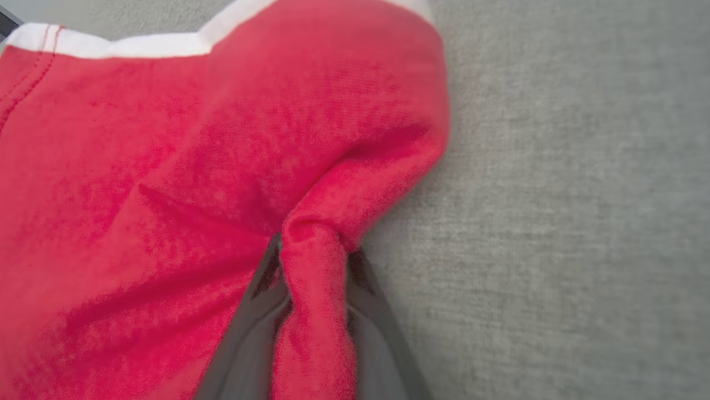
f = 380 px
range to the surface at 604,268 ... 75 mm.
range to the surface at 482,364 ... 76 mm.
range to the surface at 456,46 ... 110 mm.
range to the surface at 309,108 ... 87 mm.
